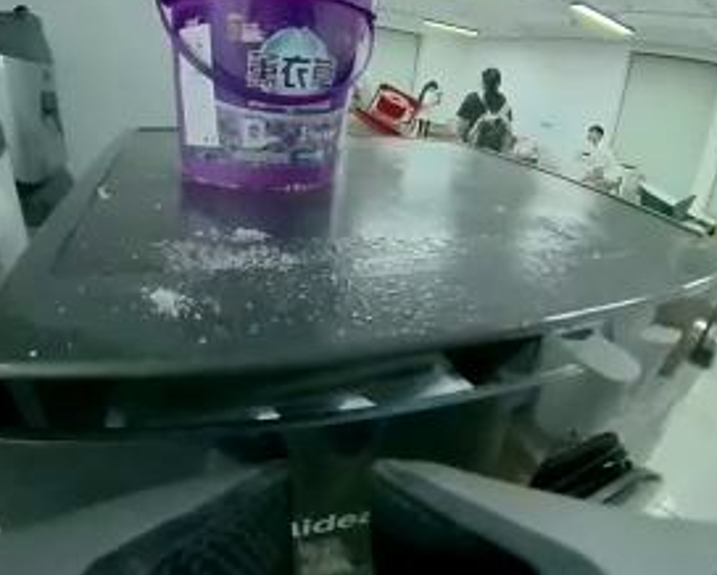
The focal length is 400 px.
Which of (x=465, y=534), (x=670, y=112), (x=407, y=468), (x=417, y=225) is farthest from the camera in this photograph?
(x=670, y=112)

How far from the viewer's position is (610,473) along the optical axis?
281mm

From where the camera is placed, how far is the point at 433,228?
0.263m

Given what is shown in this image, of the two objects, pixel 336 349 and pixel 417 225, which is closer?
pixel 336 349

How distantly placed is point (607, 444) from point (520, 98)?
6796 mm

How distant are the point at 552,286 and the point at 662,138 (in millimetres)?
6150

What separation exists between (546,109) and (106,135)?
6.276m

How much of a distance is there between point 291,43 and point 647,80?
21.346 ft

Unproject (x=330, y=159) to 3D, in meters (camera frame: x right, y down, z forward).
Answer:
(-0.022, -0.106, 0.316)

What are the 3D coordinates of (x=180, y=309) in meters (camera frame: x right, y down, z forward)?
(-0.066, 0.009, 0.139)

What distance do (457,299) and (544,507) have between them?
0.374ft

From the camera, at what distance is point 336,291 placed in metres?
0.169

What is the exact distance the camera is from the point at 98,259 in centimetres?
16.2

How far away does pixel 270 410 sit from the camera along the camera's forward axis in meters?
0.132

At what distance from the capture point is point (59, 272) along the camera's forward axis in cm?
14.7

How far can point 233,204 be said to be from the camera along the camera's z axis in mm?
255

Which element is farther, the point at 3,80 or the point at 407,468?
the point at 3,80

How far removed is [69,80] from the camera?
3.287 feet

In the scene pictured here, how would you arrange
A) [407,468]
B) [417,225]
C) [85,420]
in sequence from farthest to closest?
[417,225]
[85,420]
[407,468]

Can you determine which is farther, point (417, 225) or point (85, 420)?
point (417, 225)

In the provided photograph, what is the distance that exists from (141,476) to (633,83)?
266.40 inches

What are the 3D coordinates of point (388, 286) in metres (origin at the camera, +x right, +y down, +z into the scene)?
(0.014, -0.001, 0.180)

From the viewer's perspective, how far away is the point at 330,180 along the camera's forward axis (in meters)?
0.334
